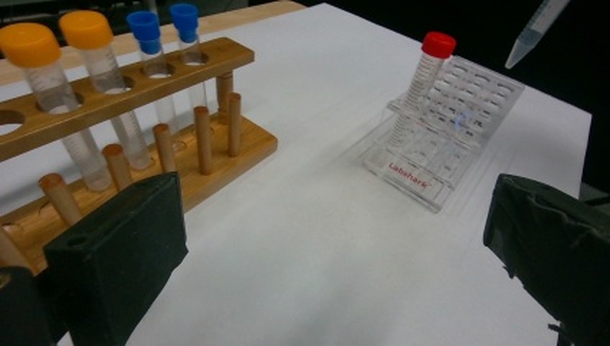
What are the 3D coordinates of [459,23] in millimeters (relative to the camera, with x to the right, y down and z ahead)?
(431, -417, 865)

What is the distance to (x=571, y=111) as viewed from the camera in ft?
1.48

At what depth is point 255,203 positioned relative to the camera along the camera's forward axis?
251 mm

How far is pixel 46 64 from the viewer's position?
14.4 centimetres

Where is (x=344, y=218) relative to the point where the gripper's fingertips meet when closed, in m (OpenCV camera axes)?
(0.023, 0.029, 0.140)

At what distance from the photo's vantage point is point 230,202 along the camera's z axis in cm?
24.8

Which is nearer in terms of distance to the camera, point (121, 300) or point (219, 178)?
point (121, 300)

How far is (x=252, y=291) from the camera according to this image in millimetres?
200

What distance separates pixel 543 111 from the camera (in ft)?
1.44

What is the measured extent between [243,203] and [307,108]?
6.07 inches

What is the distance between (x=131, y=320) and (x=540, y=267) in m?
0.09

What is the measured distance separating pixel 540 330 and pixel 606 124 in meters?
1.08

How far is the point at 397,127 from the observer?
26.0 cm

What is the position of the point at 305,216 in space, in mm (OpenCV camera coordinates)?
(1, 34, 249)

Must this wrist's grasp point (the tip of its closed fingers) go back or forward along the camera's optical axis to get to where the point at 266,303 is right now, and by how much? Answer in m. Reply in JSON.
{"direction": "forward", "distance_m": 0.083}

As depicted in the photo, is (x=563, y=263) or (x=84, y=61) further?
(x=84, y=61)

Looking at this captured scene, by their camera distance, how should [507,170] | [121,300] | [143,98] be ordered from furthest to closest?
[507,170], [143,98], [121,300]

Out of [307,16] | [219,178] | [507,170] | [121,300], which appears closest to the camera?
[121,300]

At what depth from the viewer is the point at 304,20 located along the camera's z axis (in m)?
0.55

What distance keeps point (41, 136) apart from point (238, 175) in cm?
13.6

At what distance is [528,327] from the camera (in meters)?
0.21

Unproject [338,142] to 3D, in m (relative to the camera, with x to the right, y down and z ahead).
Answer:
(0.035, -0.032, 0.323)

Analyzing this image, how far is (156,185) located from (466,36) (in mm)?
1008

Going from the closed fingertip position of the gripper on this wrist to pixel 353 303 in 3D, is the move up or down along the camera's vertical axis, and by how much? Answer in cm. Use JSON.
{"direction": "down", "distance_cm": 7.8}

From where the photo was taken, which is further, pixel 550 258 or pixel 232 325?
pixel 232 325

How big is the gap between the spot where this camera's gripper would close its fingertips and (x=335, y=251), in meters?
0.13

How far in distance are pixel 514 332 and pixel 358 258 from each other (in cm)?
11.0
